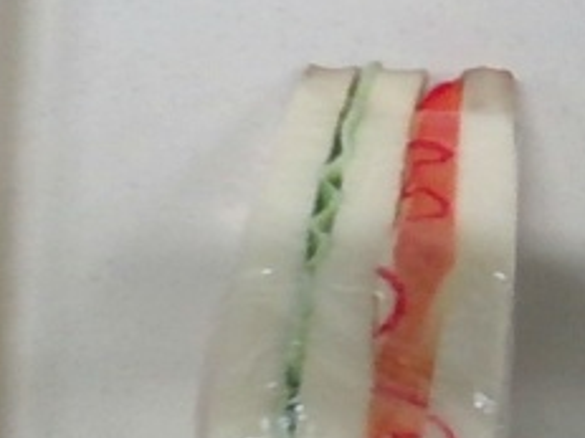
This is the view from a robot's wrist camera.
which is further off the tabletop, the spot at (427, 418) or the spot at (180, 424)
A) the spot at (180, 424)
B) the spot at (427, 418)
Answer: B) the spot at (427, 418)
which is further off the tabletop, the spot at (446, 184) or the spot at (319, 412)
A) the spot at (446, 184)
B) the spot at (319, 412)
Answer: B) the spot at (319, 412)
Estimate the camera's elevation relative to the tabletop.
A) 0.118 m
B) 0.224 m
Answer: B) 0.224 m
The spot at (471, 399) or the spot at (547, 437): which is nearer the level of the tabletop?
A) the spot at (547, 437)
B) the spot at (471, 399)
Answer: A) the spot at (547, 437)
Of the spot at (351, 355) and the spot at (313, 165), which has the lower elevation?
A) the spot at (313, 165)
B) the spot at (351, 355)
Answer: A) the spot at (313, 165)
